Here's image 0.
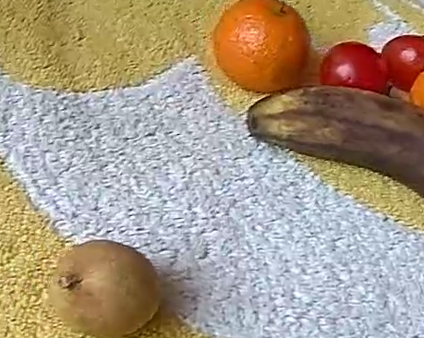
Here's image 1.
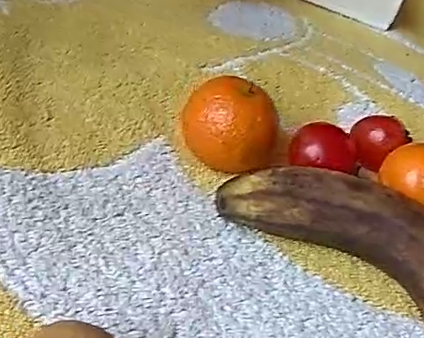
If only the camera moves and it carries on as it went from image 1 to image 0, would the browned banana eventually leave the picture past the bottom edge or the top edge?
the top edge
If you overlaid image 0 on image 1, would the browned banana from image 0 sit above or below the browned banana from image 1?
above
